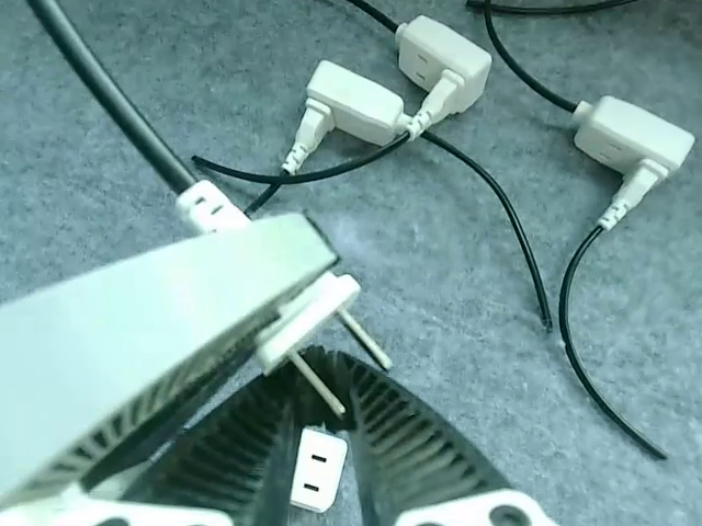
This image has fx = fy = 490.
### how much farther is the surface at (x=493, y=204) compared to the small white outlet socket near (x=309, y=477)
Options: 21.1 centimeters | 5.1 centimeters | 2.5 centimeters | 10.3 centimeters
5.1 centimeters

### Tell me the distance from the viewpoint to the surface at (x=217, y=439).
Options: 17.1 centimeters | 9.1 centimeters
9.1 centimeters

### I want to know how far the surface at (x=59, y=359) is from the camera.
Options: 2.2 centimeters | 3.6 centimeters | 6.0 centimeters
6.0 centimeters

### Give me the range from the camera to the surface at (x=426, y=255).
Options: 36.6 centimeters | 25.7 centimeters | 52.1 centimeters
25.7 centimeters

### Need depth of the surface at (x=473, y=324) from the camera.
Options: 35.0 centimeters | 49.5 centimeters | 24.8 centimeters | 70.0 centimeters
24.8 centimeters

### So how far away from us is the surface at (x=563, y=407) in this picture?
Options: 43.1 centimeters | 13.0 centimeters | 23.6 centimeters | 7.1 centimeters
23.6 centimeters

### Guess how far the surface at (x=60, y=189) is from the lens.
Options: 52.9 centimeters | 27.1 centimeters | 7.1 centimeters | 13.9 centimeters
27.1 centimeters

